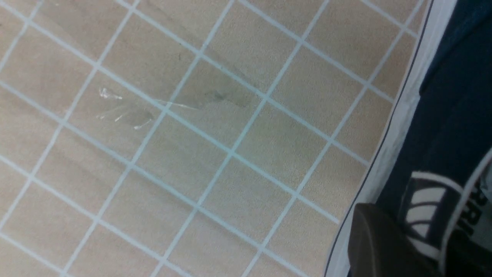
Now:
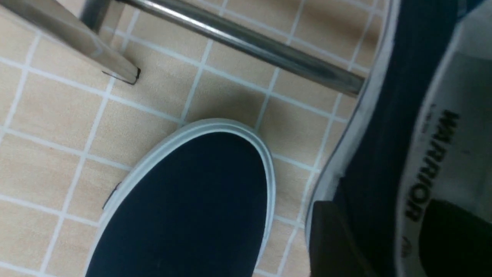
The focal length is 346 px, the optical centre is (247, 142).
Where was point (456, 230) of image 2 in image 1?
on the gripper
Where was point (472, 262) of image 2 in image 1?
on the gripper
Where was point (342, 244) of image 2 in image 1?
on the gripper
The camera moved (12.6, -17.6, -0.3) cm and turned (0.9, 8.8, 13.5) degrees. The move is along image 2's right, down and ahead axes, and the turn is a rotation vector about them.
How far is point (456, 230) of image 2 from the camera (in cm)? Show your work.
In image 1: it moves with the camera, so can't triangulate
Depth by eye ≈ 9.9 cm
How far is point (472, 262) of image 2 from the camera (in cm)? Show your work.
In image 1: it moves with the camera, so can't triangulate
Depth by eye ≈ 9.1 cm
